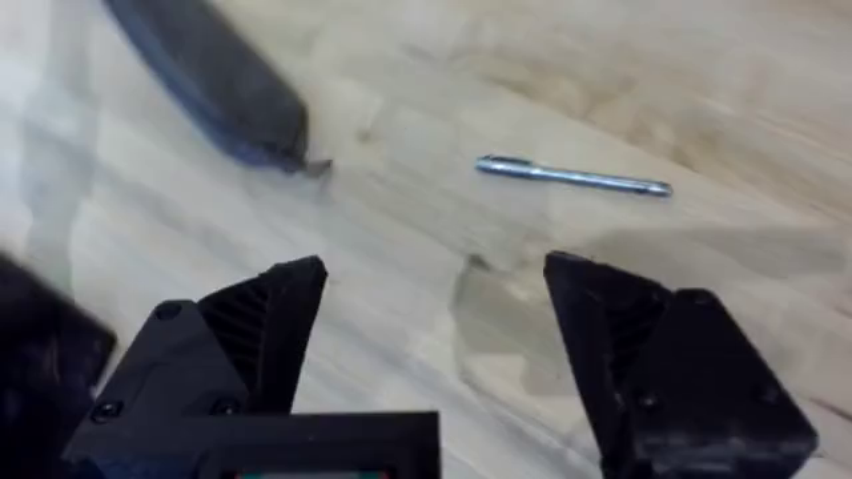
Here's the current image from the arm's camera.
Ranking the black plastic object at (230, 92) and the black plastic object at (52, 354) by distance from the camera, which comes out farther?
The black plastic object at (52, 354)
